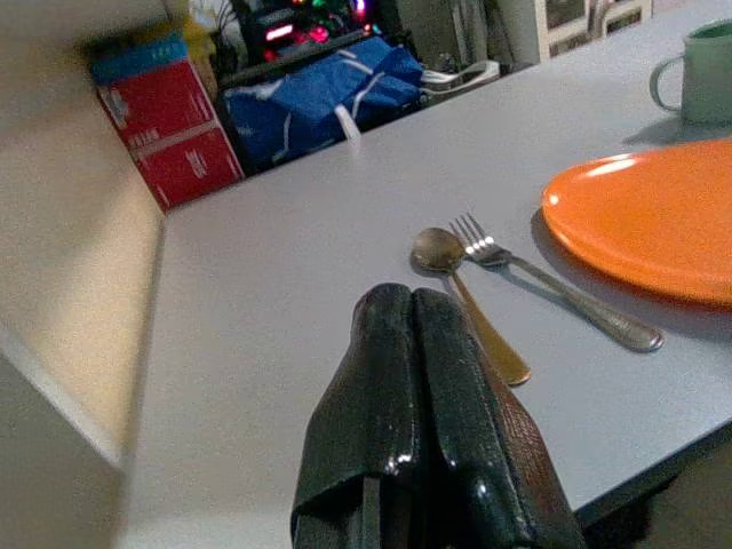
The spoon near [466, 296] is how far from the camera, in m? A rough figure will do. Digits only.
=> 0.34
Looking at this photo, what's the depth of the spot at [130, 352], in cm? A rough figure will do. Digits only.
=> 41
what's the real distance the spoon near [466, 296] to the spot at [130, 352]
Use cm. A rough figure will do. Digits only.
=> 29
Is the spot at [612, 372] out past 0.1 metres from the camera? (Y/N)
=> Y
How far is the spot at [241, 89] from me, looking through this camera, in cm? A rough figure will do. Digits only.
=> 83
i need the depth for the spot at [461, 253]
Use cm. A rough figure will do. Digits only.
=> 39
